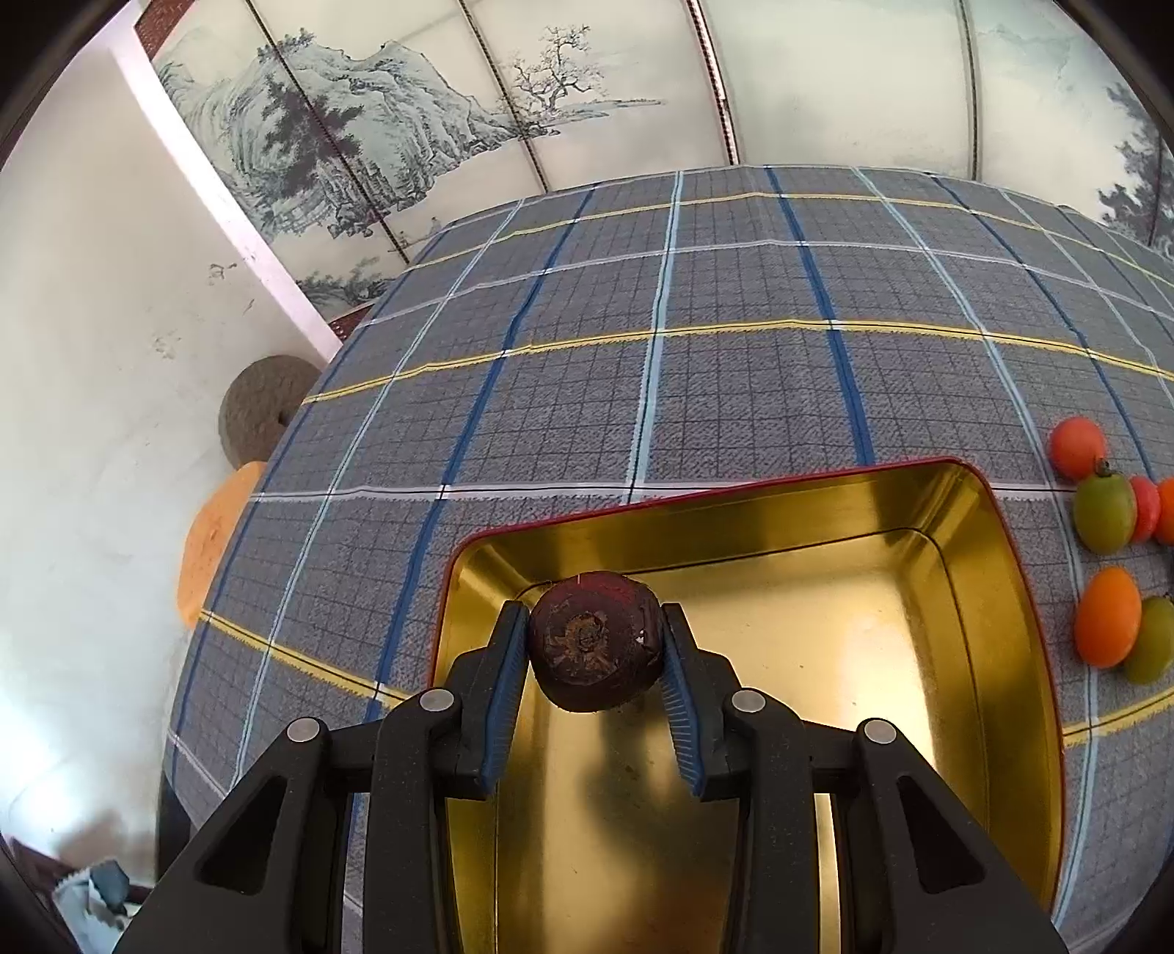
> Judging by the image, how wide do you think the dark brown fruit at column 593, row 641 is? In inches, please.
~1.3 inches.
